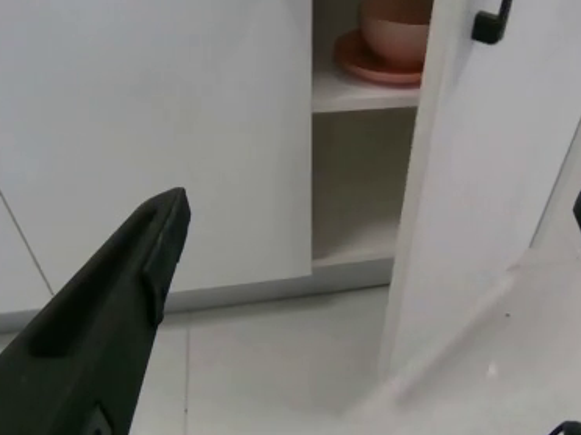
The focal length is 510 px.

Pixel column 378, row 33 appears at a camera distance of 26.6 inches.
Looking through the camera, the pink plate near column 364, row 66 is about 27.2 inches away.
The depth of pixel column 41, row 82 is 22.9 inches.
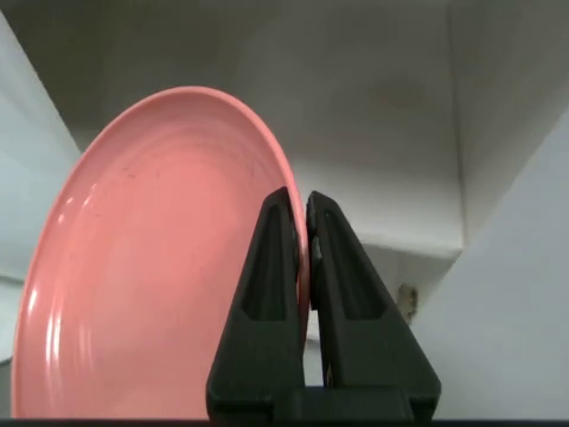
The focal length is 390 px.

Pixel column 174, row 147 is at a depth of 6.3 inches.
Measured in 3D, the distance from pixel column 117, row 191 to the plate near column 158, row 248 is 1.5 inches.
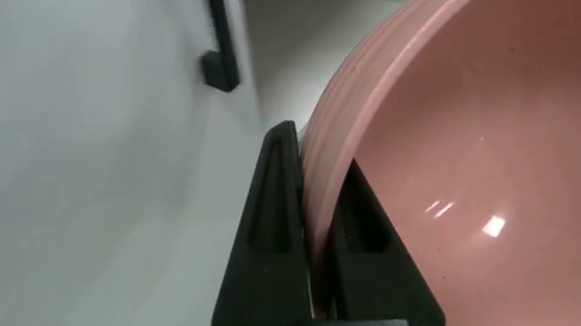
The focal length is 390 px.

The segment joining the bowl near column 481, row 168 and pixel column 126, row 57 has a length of 6.2 inches.
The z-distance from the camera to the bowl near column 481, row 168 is 6.6 inches.
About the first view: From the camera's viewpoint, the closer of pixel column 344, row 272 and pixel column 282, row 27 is pixel column 282, row 27.
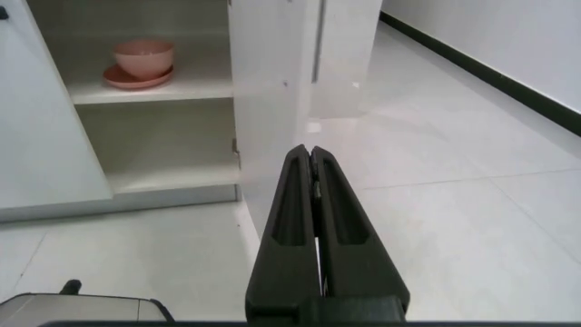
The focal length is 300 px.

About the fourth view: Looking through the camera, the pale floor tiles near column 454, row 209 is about 38.5 inches away.
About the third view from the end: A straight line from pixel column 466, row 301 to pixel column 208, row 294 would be 10.2 inches long.
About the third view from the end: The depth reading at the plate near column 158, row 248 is 6.4 inches.
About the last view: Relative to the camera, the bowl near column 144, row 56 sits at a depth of 26.5 inches.
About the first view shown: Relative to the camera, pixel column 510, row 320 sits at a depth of 33.3 inches.
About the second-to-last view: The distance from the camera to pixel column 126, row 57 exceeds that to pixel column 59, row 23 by 1.1 inches.
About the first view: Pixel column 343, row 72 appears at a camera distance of 27.8 inches.
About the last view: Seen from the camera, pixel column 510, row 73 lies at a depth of 65.9 inches.
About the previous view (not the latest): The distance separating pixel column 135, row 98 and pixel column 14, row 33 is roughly 2.2 inches.
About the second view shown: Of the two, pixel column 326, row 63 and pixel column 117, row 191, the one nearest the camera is pixel column 117, row 191.
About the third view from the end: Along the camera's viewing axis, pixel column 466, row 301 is 12.8 inches out.
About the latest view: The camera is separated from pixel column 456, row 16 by 77.9 inches.
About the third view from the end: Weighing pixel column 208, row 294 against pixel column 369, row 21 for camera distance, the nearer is pixel column 208, row 294.
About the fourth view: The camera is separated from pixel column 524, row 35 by 61.8 inches.
